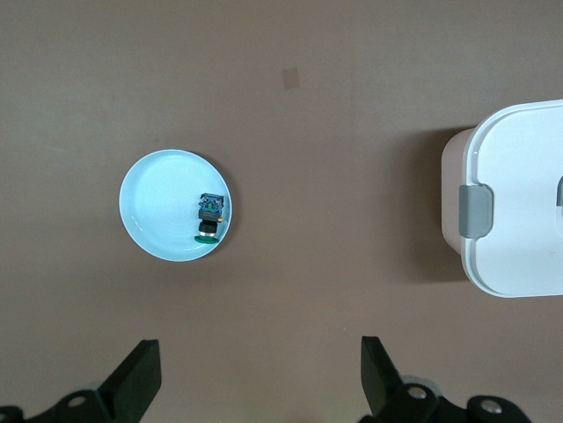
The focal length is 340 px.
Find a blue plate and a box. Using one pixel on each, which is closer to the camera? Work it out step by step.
Blue plate: at (158, 203), depth ≈ 57.3 cm
Box: at (518, 203), depth ≈ 40.0 cm
Depths: 40.0 < 57.3
Closer: box
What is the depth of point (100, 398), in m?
0.106
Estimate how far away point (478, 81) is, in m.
0.520
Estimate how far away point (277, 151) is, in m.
0.551
